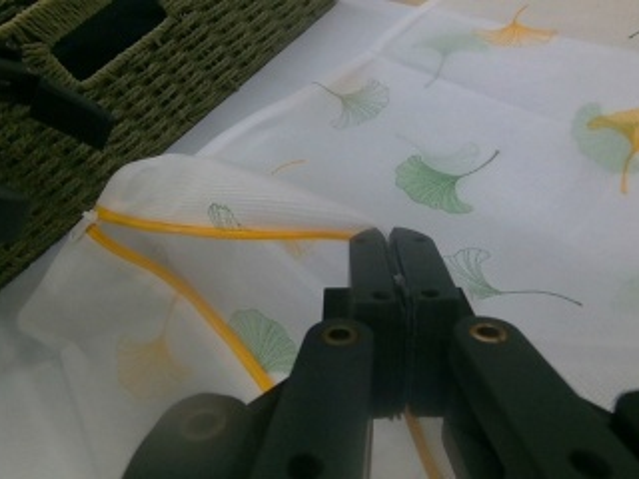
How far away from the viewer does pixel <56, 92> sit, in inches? Roughly 9.7 in
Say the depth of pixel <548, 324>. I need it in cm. Roughly 18.2 cm
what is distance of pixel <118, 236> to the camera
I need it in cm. Roughly 24.7 cm
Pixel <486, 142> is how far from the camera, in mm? Roughly 249 mm
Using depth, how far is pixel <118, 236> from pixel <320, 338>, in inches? Roughly 8.2 in
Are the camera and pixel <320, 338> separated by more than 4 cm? Yes
